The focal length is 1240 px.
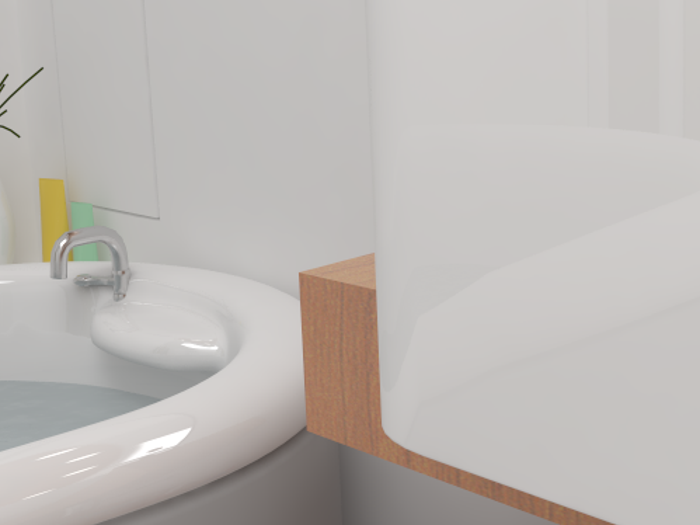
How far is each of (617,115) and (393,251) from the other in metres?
0.14

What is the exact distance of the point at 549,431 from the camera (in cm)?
52

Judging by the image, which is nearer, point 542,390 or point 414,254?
point 542,390

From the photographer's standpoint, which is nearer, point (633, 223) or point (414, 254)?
point (633, 223)

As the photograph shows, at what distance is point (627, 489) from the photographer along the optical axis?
1.64ft

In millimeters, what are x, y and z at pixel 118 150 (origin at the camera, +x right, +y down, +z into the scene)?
(-322, -155, 1708)

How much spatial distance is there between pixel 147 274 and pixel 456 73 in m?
1.05

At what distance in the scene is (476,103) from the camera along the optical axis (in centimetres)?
51

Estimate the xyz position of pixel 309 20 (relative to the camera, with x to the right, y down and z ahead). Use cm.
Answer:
(-5, -27, 138)

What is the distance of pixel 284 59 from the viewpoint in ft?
4.66

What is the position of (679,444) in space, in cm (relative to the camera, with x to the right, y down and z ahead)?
(12, 7, 48)

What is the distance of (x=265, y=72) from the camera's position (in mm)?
1449

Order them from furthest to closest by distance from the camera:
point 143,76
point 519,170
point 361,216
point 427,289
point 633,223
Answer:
1. point 143,76
2. point 361,216
3. point 427,289
4. point 519,170
5. point 633,223

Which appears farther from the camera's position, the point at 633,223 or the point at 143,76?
the point at 143,76

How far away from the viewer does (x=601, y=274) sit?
0.49 m

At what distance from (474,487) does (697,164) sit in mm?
420

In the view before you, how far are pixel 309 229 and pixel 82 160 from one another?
492 millimetres

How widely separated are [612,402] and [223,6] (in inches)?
42.5

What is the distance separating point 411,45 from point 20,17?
143 centimetres

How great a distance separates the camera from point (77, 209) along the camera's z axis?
175cm

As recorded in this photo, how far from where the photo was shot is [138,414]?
3.41 ft

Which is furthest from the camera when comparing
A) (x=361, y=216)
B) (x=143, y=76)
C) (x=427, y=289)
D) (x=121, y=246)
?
(x=143, y=76)

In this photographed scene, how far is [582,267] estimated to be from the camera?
49 centimetres
